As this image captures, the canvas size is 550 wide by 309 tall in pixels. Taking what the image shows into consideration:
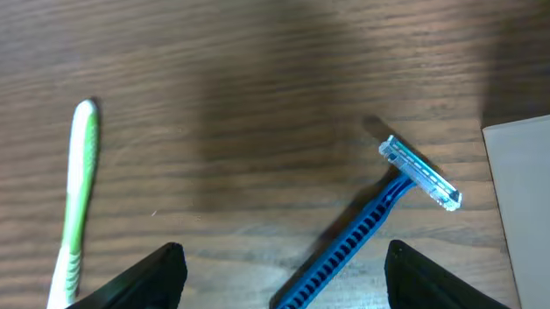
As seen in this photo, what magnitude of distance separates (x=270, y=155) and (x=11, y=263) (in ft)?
0.550

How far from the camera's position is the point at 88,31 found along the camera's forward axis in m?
0.168

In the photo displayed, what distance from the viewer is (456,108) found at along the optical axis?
144 millimetres

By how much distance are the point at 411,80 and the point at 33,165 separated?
221 mm

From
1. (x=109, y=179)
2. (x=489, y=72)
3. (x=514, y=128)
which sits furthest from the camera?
(x=109, y=179)

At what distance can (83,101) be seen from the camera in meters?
0.160

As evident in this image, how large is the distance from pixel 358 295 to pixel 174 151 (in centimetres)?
12.6

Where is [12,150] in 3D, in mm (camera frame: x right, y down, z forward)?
(-158, -2, 171)

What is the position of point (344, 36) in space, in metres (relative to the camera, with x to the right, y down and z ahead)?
(0.037, -0.063, 0.151)

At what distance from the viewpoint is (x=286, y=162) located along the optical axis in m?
0.153

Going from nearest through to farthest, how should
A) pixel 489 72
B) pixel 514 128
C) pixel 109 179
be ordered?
pixel 514 128, pixel 489 72, pixel 109 179

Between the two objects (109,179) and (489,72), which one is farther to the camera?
(109,179)

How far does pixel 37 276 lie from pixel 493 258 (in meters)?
0.252

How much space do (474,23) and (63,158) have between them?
23.9cm

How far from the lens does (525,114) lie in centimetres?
14.0

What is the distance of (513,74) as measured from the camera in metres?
0.141

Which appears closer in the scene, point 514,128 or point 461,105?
point 514,128

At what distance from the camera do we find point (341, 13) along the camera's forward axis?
15.2cm

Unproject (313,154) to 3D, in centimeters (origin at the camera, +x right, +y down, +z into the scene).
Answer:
(2.0, 0.0, 15.2)

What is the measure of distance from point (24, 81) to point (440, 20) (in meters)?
0.240

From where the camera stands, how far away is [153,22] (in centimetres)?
16.3

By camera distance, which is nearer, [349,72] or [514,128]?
[514,128]

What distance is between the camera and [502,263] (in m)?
0.140
